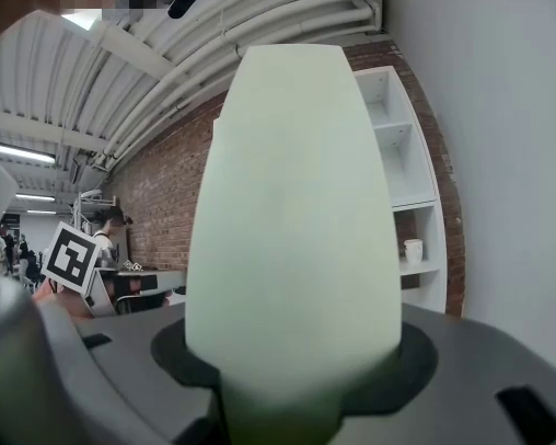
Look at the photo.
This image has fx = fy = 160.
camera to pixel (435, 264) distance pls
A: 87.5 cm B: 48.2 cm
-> B: 48.2 cm
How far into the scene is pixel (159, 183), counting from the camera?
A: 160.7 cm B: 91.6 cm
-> A: 160.7 cm
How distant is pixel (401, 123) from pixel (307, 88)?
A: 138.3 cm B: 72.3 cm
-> B: 72.3 cm
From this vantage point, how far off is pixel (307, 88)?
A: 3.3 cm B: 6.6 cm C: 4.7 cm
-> B: 6.6 cm
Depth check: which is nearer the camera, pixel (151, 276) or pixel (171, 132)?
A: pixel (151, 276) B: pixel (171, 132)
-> A: pixel (151, 276)
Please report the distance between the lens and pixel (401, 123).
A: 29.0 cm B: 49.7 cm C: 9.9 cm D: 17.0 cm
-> B: 49.7 cm
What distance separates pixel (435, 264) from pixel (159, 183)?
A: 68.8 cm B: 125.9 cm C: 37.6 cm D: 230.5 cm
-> D: 230.5 cm
